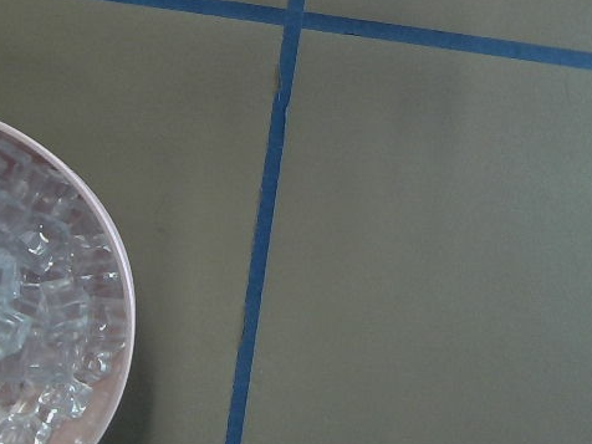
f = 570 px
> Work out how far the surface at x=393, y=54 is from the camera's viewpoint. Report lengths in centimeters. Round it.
35cm.
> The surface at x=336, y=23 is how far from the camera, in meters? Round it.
0.35m.
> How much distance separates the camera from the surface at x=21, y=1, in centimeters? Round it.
34cm.
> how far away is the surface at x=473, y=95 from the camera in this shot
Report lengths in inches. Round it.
14in.
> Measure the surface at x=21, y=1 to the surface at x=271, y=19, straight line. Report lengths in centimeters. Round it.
15cm.
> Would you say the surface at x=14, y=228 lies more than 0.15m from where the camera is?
Yes.
